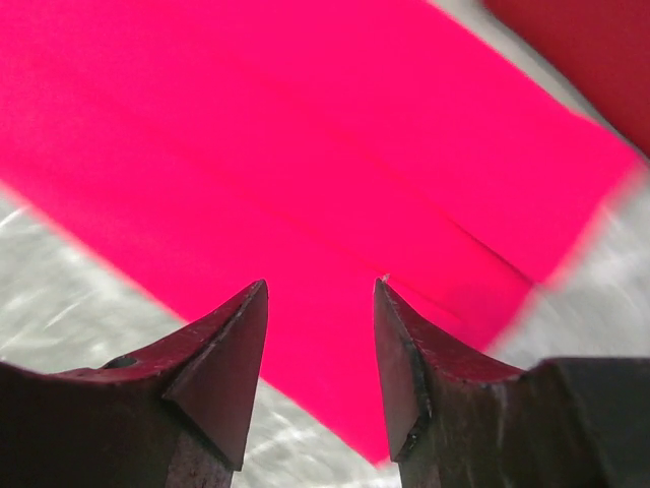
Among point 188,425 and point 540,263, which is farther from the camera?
point 540,263

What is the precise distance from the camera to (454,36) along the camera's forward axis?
23.6cm

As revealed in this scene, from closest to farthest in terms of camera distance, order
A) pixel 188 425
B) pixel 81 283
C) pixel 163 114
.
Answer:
pixel 188 425 → pixel 163 114 → pixel 81 283

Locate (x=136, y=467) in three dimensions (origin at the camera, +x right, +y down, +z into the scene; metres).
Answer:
(-0.029, 0.034, 0.059)

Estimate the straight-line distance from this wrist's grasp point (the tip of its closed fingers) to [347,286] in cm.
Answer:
11.0

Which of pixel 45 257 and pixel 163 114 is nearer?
pixel 163 114

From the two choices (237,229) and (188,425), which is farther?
(237,229)

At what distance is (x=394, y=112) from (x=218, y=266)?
0.149 m

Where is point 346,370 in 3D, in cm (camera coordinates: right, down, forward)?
(0.9, 8.6, 26.7)

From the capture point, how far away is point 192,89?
0.254m

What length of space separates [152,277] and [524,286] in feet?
0.797

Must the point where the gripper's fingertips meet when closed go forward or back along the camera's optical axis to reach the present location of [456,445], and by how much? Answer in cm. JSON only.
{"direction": "back", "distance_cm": 9.2}

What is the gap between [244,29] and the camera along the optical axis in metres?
0.245

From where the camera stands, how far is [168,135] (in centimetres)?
25.8

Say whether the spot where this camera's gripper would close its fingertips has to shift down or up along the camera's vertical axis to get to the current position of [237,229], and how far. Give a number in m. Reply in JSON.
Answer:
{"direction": "up", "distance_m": 0.027}

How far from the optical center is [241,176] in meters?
0.257

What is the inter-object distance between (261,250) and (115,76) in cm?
14.7

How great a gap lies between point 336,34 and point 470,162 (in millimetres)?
112

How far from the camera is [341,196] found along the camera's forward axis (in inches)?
9.92

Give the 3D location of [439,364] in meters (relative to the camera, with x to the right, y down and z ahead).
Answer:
(0.020, 0.023, 0.073)

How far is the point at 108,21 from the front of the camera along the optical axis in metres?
0.254

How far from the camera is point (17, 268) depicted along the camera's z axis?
281 mm

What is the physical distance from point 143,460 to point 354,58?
23.5cm

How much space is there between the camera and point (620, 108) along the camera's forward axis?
225 mm

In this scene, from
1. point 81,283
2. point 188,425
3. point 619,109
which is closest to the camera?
point 188,425

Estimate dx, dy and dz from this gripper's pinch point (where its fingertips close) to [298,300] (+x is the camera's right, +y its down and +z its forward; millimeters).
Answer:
(-18, 20, 112)

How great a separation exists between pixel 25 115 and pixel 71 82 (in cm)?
4.0
